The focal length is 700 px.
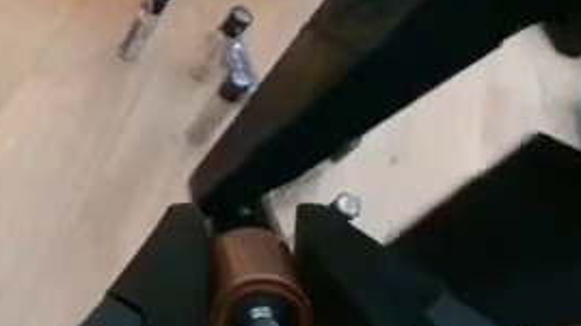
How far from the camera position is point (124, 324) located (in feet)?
0.219

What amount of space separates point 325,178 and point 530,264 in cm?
21.5

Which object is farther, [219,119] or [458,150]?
[458,150]

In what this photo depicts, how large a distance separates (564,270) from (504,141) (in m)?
0.322

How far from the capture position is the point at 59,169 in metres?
0.262

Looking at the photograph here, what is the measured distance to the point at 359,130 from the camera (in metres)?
0.111

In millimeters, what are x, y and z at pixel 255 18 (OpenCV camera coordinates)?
(-19, -78, 377)

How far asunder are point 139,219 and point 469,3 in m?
0.192

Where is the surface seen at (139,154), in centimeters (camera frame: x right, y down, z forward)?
(-6.3, -0.4, 28.7)

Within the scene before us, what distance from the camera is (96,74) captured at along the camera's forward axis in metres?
0.296

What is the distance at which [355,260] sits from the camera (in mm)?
87

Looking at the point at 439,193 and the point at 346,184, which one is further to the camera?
the point at 439,193

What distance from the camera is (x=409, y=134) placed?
15.48 inches

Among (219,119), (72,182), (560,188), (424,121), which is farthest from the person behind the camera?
(424,121)

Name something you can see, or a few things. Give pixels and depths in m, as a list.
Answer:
- dark battery [255,320]: 0.089 m

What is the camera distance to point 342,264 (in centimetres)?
8.5

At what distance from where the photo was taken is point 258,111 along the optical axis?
0.115m

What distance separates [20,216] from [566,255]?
184 millimetres
